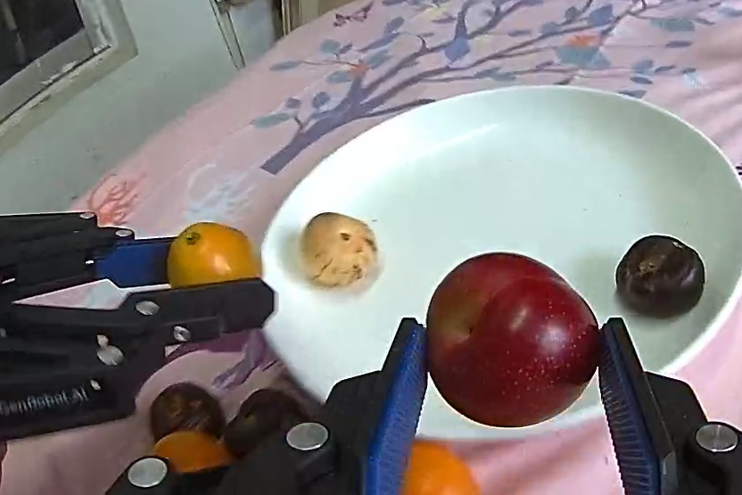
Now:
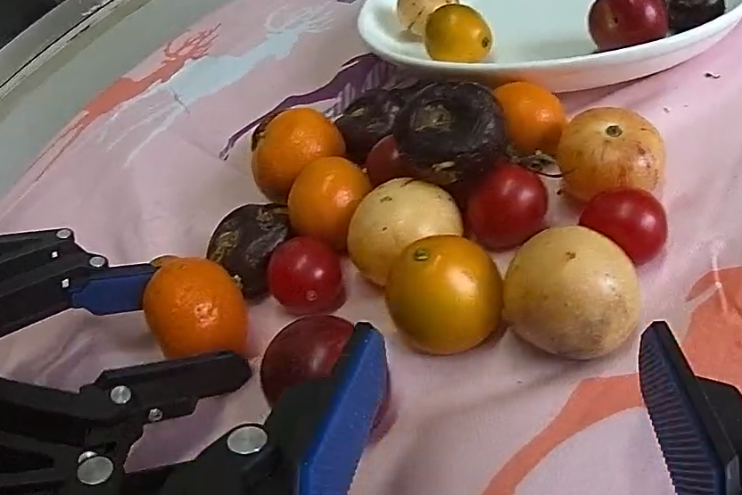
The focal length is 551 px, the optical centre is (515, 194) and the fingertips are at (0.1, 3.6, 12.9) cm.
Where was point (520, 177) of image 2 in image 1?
out of view
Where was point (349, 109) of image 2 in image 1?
[243, 409]
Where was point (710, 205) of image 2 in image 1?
out of view
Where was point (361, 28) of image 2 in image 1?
[265, 265]
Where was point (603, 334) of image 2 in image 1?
out of view
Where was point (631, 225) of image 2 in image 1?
out of view
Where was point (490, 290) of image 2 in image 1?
out of view
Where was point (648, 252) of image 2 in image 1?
out of view
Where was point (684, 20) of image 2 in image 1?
[649, 313]
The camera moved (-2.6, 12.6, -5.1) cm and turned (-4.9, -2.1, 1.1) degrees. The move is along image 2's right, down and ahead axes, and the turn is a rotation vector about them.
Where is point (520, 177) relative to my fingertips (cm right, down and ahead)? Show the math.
In image 1: out of view, so can't triangulate
Depth by eye ≈ 19.8 cm
Right of the camera = (x − centre x) × depth / focal length = (520 − 515) × 19.8 / 551 = 0.2 cm
Down from the camera = (y − centre y) × depth / focal length = (177 − 194) × 19.8 / 551 = -0.6 cm
From the fingertips = (right, down, depth) − fingertips = (0.2, -0.6, 19.8) − (0.1, 3.6, 12.9) = (0.1, -4.2, 6.9) cm
Between the fingers? no
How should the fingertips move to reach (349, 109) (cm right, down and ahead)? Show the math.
In image 1: (243, 409)
Lens distortion: too large to triangulate
Depth by eye ≈ 27.7 cm
Right of the camera ≈ -8.7 cm
Down from the camera ≈ -4.5 cm
From the fingertips = (right, down, depth) − fingertips = (-8.7, -4.5, 27.7) − (0.1, 3.6, 12.9) = (-8.8, -8.1, 14.8) cm
Between the fingers? no
